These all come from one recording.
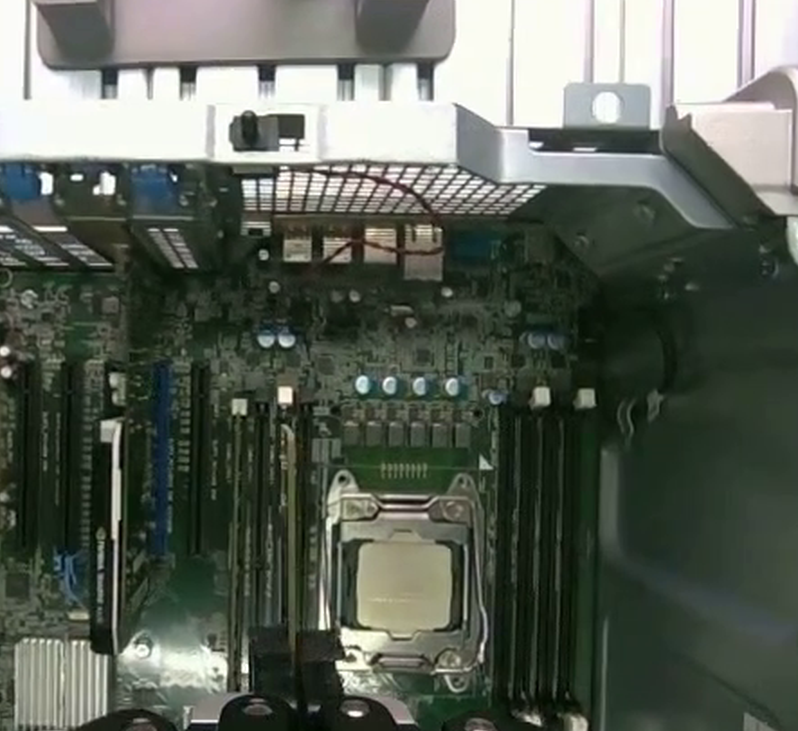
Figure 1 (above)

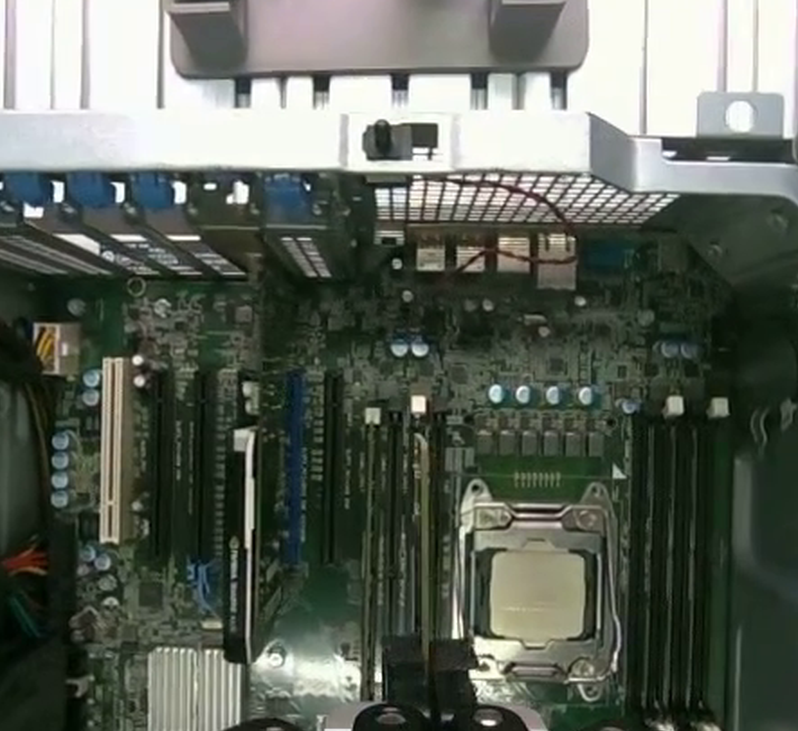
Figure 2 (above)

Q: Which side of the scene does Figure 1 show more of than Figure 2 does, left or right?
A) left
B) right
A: B
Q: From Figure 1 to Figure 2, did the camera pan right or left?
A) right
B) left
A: B
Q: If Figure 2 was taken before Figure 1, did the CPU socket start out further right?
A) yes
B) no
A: A
